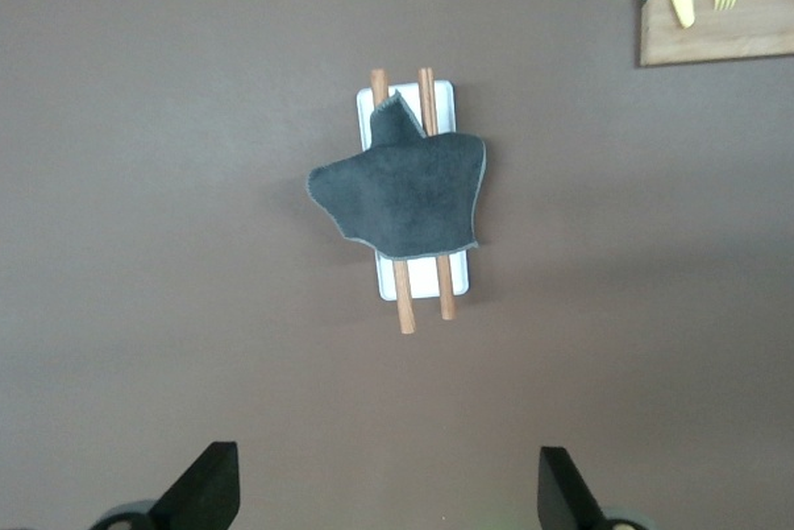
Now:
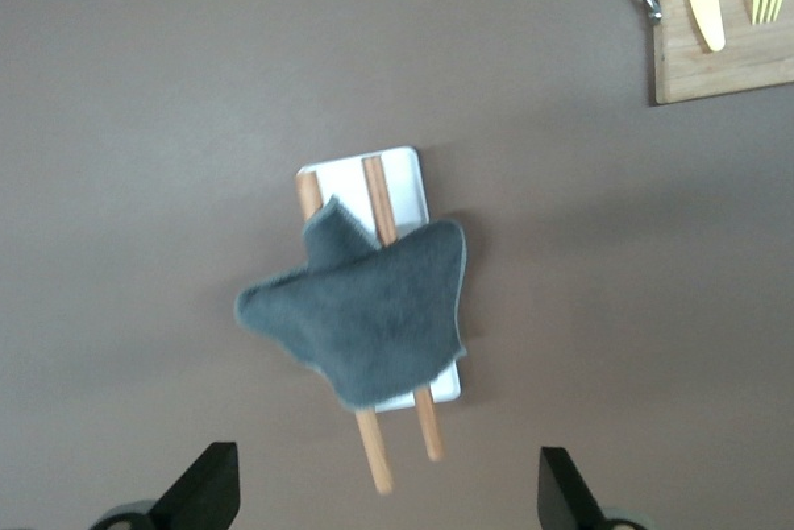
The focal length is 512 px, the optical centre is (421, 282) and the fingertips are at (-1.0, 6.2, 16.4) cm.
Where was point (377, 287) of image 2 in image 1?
[421, 162]
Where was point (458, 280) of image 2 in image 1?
[478, 182]
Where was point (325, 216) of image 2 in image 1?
[390, 104]
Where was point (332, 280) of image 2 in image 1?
[391, 150]
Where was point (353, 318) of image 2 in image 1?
[402, 183]
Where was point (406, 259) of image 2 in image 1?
[444, 147]
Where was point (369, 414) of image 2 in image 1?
[403, 265]
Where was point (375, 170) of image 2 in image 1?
[428, 79]
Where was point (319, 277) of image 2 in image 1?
[381, 148]
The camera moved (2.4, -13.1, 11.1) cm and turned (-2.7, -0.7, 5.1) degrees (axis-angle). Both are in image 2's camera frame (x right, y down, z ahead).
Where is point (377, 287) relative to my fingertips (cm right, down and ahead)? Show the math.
In image 1: (421, 162)
Lens distortion: small
Corrected for the turn = (421, 162) rotated by (2.7, 0.7, -5.1) degrees = (415, 136)
Shift in y = 136 − 287 = -151 px
Pixels from centre = 136 − 282 = -146 px
Depth = (focal length × move down − pixels from centre × move ahead) ÷ shift = (512 × (-13.1) − (-146) × 11.1) ÷ (-151) = (-6707.2 − (-1620.6)) ÷ (-151) = -5086.6 ÷ (-151) = 33.7 cm
Right of the camera = (x − centre x) × depth ÷ focal length = (377 − 421) × 33.7 ÷ 512 = -2.9 cm
Down from the camera = (y − centre y) × depth ÷ focal length = (287 − 282) × 33.7 ÷ 512 = 0.3 cm
Offset = (right, down, depth) − fingertips = (-2.9, 0.3, 33.7) − (-1.0, 6.2, 16.4) = (-1.9, -5.9, 17.3) cm
Between the fingers? no
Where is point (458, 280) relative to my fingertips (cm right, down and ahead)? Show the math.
In image 1: (478, 182)
Lens distortion: small
Corrected for the turn = (478, 182) rotated by (2.7, 0.7, -5.1) degrees = (475, 152)
Shift in y = 152 − 280 = -128 px
Pixels from centre = 152 − 282 = -130 px
Depth = (focal length × move down − pixels from centre × move ahead) ÷ shift = (512 × (-13.1) − (-130) × 11.1) ÷ (-128) = (-6707.2 − (-1443)) ÷ (-128) = -5264.2 ÷ (-128) = 41.1 cm
Right of the camera = (x − centre x) × depth ÷ focal length = (458 − 421) × 41.1 ÷ 512 = 3.0 cm
Down from the camera = (y − centre y) × depth ÷ focal length = (280 − 282) × 41.1 ÷ 512 = -0.2 cm
Offset = (right, down, depth) − fingertips = (3.0, -0.2, 41.1) − (-1.0, 6.2, 16.4) = (4.0, -6.4, 24.7) cm
Between the fingers? no
